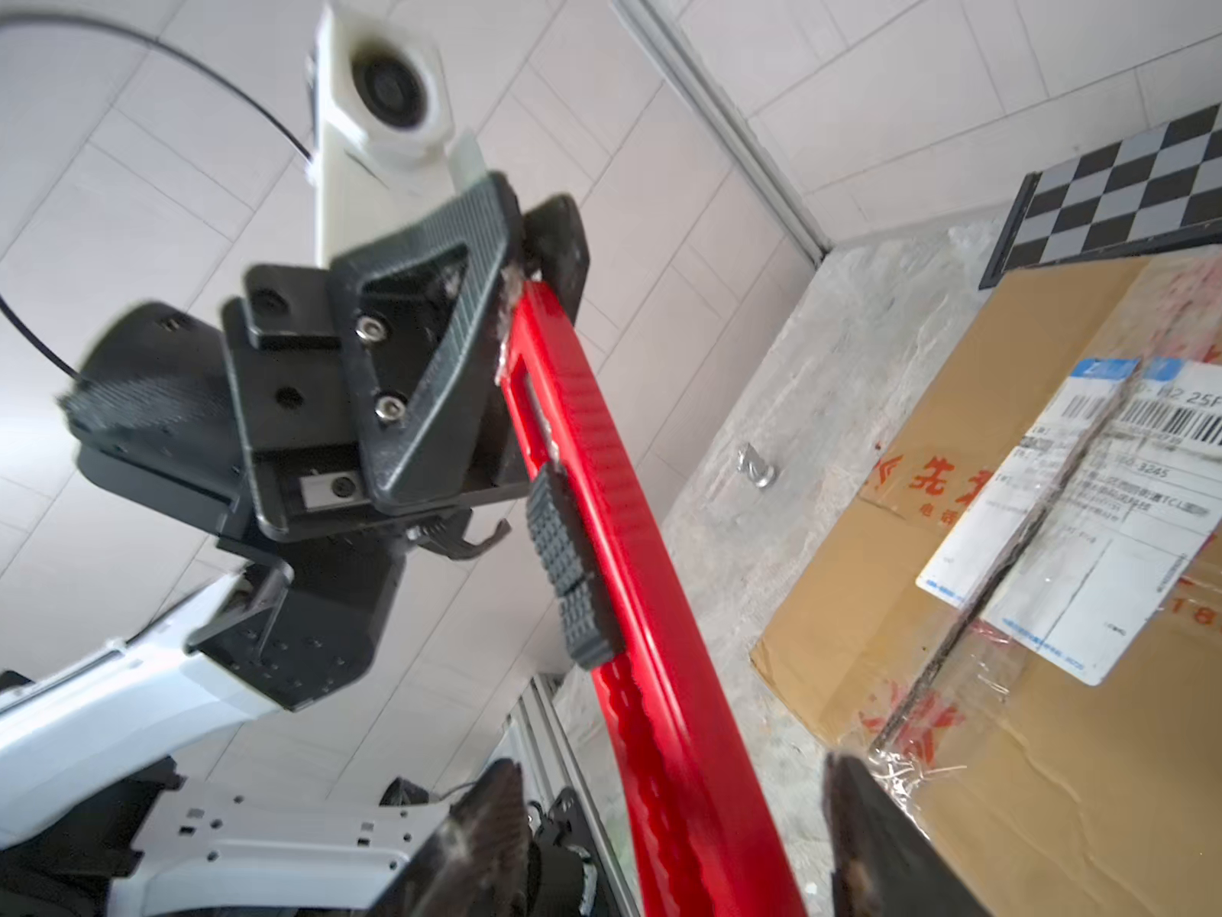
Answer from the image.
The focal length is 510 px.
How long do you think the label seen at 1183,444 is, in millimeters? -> Probably 130 mm.
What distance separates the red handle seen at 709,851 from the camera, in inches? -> Depth: 3.0 in.
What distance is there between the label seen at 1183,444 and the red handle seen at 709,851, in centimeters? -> It's about 24.2 cm.
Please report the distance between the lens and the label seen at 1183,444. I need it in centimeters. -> 20.1 cm.
